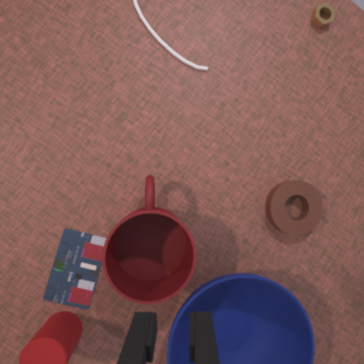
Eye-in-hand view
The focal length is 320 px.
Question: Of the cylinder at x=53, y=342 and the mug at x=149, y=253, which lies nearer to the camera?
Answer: the cylinder

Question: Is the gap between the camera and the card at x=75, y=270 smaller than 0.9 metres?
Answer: yep

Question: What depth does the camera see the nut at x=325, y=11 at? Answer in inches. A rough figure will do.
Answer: 16 inches

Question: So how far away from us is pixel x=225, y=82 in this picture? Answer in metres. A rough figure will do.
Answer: 0.41 metres

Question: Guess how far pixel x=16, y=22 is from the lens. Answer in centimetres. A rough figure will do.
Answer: 39 centimetres

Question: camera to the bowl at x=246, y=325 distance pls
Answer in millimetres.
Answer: 393 millimetres

